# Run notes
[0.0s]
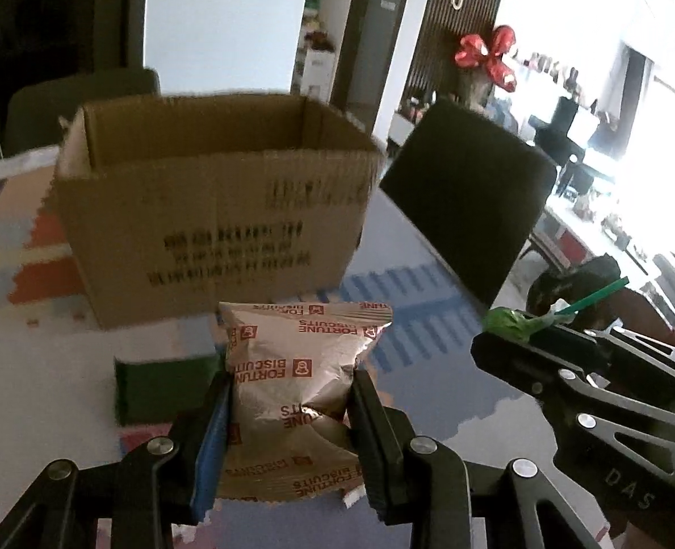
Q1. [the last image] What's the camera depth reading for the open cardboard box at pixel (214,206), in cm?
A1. 21.3

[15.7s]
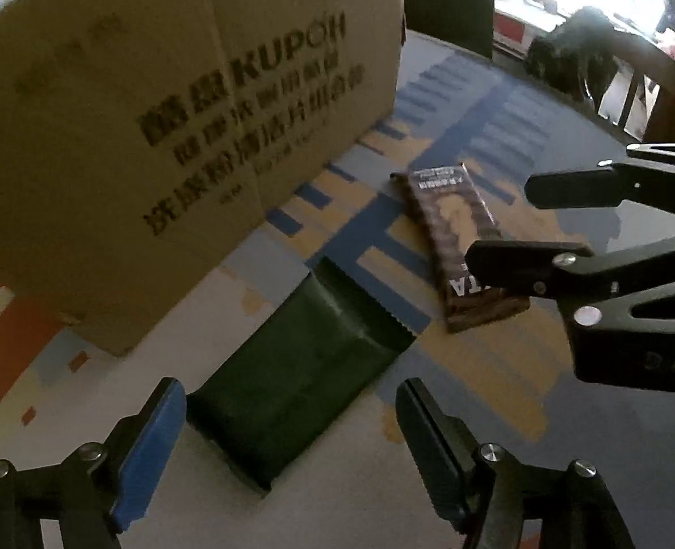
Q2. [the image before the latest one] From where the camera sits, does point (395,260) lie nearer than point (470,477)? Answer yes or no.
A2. No

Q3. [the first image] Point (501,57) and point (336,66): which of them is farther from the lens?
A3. point (336,66)

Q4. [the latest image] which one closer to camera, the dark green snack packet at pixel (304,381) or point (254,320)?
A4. dark green snack packet at pixel (304,381)

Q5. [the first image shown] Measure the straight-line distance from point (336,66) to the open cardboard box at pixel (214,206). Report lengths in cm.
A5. 361.5

